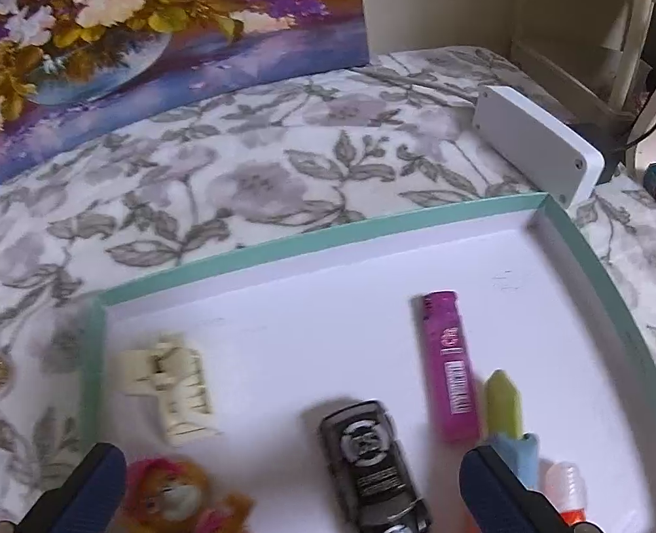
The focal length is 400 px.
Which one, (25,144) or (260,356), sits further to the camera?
(25,144)

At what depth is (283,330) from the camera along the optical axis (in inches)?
8.19

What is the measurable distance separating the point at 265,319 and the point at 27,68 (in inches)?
14.34

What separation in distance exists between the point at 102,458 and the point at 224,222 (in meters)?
0.198

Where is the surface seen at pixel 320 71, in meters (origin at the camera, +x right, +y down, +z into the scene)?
(-0.004, -0.207, 0.390)

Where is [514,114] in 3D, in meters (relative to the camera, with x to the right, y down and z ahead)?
(0.143, -0.119, 0.269)

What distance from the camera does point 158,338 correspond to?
0.688 feet

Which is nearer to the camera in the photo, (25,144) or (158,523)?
(158,523)

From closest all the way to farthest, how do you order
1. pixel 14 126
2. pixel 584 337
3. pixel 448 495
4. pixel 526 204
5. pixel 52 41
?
1. pixel 448 495
2. pixel 584 337
3. pixel 526 204
4. pixel 52 41
5. pixel 14 126

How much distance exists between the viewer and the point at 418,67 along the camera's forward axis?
0.398 meters

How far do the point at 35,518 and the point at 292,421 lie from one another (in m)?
0.133

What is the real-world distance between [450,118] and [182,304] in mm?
268

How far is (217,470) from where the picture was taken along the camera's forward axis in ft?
0.539

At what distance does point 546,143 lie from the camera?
0.251 meters

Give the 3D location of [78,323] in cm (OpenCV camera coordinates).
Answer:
(-16.0, 3.2, 22.1)

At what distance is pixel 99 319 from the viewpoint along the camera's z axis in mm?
195

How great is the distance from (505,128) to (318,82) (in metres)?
0.190

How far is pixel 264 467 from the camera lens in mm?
165

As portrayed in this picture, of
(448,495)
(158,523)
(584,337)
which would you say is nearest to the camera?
(158,523)

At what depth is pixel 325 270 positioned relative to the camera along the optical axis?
0.230 metres

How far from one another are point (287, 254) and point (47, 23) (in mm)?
343

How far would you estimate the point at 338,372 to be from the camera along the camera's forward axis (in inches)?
7.59
